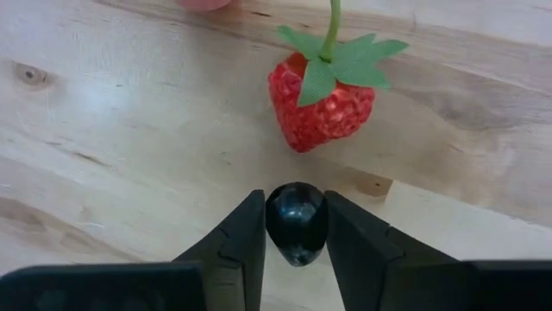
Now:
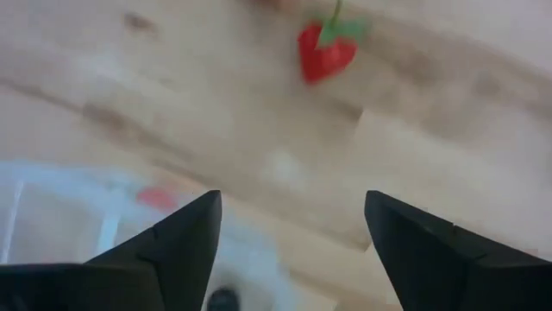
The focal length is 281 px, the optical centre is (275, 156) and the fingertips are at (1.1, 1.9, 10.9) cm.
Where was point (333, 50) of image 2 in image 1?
[330, 106]
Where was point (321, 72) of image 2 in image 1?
[315, 137]
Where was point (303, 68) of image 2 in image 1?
[284, 131]
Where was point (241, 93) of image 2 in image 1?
[198, 167]
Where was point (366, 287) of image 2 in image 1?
out of view
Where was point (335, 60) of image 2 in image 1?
[337, 119]
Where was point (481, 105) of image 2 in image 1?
out of view
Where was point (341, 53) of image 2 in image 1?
[345, 110]
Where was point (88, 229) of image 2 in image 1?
out of view
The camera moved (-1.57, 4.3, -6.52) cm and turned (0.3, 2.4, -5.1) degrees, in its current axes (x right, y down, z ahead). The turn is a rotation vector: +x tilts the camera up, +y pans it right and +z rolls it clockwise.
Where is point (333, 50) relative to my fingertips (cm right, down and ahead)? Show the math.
In image 1: (330, 106)
Lens distortion: small
Without the rotation = (330, 106) rotated by (-0.3, -2.4, 5.1) degrees = (322, 112)
Shift in y = 112 - 50 = 62 px
Pixels from centre = 112 - 156 = -44 px
Depth = (focal length * move down - pixels from centre * move ahead) / shift = (281 * 4.3 - (-44) * (-6.52)) / 62 = (1208.3 - 286.88) / 62 = 921.42 / 62 = 14.9 cm
Right of the camera = (x - centre x) * depth / focal length = (333 - 275) * 14.9 / 281 = 3.1 cm
Down from the camera = (y - centre y) * depth / focal length = (50 - 156) * 14.9 / 281 = -5.6 cm
Offset = (right, down, depth) - fingertips = (3.1, -5.6, 14.9) - (1.1, 1.9, 10.9) = (2.0, -7.5, 4.0) cm
Between the fingers? no
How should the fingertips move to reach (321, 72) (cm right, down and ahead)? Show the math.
In image 1: (315, 137)
Lens distortion: small
Without the rotation = (315, 137) rotated by (-0.3, -2.4, 5.1) degrees = (305, 142)
Shift in y = 142 - 72 = 70 px
Pixels from centre = 142 - 156 = -14 px
Depth = (focal length * move down - pixels from centre * move ahead) / shift = (281 * 4.3 - (-14) * (-6.52)) / 70 = (1208.3 - 91.28) / 70 = 1117.02 / 70 = 16.0 cm
Right of the camera = (x - centre x) * depth / focal length = (321 - 275) * 16.0 / 281 = 2.6 cm
Down from the camera = (y - centre y) * depth / focal length = (72 - 156) * 16.0 / 281 = -4.8 cm
Offset = (right, down, depth) - fingertips = (2.6, -4.8, 16.0) - (1.1, 1.9, 10.9) = (1.5, -6.7, 5.1) cm
Between the fingers? no
